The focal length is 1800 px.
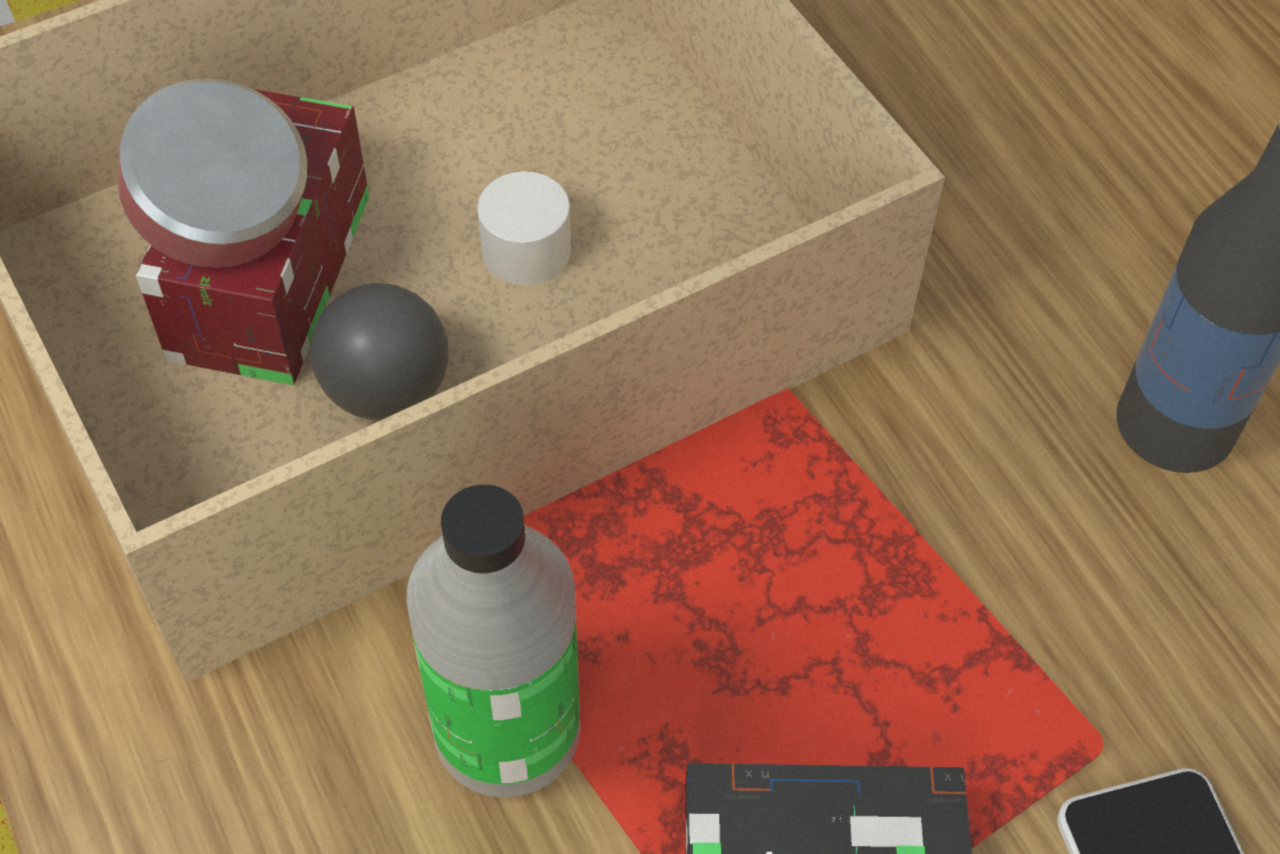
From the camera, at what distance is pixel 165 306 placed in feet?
2.844

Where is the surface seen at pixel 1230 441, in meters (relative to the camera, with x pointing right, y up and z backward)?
(0.286, -0.007, -0.870)

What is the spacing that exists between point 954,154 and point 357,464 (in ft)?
1.365

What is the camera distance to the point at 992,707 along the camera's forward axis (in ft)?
2.662

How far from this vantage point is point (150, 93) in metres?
0.937

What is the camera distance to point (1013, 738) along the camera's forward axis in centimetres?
80.3

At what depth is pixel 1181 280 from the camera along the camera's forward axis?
799 mm

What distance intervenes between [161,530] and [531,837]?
0.207m

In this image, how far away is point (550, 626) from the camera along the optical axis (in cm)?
68.1

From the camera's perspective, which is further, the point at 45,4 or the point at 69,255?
the point at 45,4

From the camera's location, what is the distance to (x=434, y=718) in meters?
0.750

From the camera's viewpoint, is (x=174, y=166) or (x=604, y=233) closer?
(x=174, y=166)

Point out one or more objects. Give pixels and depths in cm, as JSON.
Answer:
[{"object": "ball", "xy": [379, 350], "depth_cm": 84.1}, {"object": "cylinder", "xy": [524, 228], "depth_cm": 91.3}]

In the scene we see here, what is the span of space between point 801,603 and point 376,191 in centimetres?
33.1

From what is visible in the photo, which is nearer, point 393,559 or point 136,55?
point 393,559

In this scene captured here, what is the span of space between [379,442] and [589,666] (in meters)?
0.151

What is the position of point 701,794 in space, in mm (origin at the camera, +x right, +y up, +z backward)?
(26, -155, -760)

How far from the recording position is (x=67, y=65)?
89.5 centimetres
